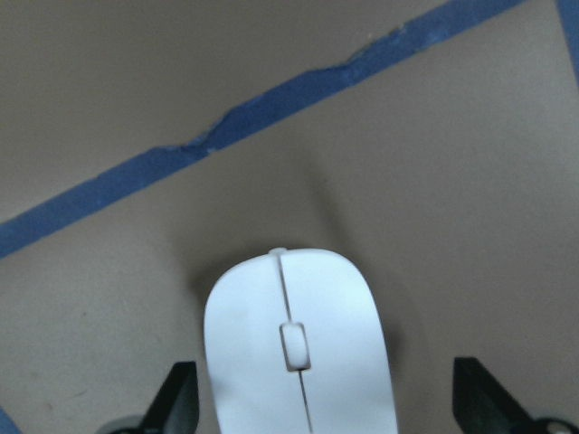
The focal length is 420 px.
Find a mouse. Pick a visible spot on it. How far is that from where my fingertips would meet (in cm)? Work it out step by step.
Where the fingertips would meet: at (323, 371), depth ≈ 16.0 cm
Mouse: at (296, 354), depth ≈ 13.0 cm
Forward = object depth − fingertip depth = 13.0 − 16.0 = -3.0 cm
Right of the fingertips ≈ -1.0 cm
Down from the fingertips ≈ -1.6 cm
Total distance = √(forward² + right² + down²) = √((-3.0)² + (-1.0)² + (-1.6)²) = 3.5 cm
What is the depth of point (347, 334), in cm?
13.1
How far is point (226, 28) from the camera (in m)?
0.125
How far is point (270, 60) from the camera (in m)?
0.128
